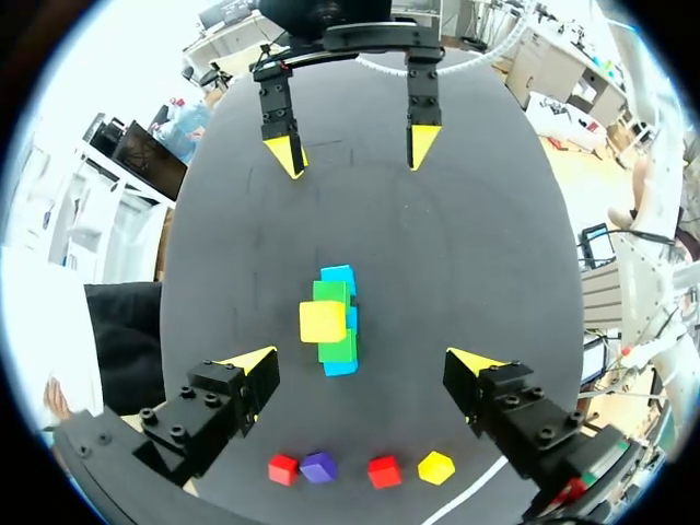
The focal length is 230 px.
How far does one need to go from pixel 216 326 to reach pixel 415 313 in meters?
0.26

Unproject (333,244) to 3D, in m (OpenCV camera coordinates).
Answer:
(-0.033, -0.028, 0.274)

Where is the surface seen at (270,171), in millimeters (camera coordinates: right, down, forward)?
(-137, -147, 311)

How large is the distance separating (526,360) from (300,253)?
1.040ft

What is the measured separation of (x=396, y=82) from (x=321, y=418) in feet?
1.83

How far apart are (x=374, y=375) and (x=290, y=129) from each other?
0.25 metres

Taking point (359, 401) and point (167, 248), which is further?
point (167, 248)

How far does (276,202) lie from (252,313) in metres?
0.15

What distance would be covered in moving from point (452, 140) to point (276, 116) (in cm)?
26.6

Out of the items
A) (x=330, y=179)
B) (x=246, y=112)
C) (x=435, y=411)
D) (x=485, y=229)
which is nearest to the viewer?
(x=435, y=411)

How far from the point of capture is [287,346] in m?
0.25

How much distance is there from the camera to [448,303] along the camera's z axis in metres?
0.24

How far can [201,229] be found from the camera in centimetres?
30.5

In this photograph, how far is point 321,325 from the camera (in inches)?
6.62

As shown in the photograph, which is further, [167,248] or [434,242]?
[167,248]

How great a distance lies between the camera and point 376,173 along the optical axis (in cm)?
28.9

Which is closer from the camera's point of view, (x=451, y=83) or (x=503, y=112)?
(x=503, y=112)

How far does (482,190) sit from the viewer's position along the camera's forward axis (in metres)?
0.27

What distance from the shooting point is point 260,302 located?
0.880 feet

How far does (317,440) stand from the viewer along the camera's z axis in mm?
223

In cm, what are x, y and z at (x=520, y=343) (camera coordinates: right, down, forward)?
(19.5, 9.4, 22.1)

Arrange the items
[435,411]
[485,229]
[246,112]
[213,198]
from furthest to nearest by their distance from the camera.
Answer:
[246,112] → [213,198] → [485,229] → [435,411]

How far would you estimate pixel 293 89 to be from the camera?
14.23 inches
